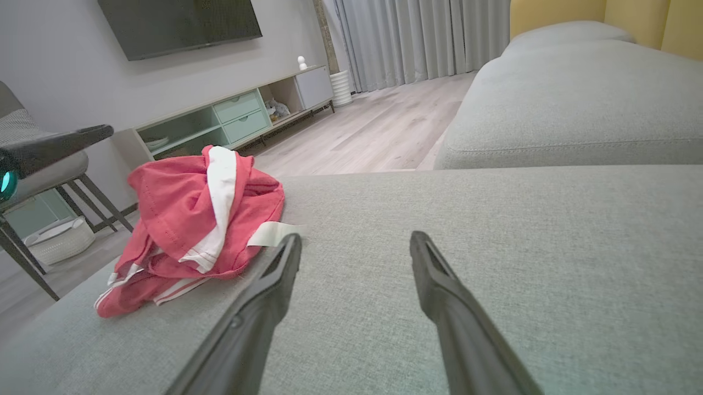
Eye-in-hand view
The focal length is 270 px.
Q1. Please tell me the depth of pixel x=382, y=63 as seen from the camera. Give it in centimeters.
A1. 346.5 centimeters.

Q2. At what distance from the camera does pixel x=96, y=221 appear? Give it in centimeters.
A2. 172.1 centimeters.

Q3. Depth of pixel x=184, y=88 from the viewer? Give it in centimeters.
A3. 202.5 centimeters.

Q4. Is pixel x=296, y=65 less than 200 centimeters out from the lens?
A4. No.

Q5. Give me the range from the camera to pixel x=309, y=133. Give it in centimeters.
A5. 246.7 centimeters.

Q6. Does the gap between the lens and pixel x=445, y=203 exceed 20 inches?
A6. No.

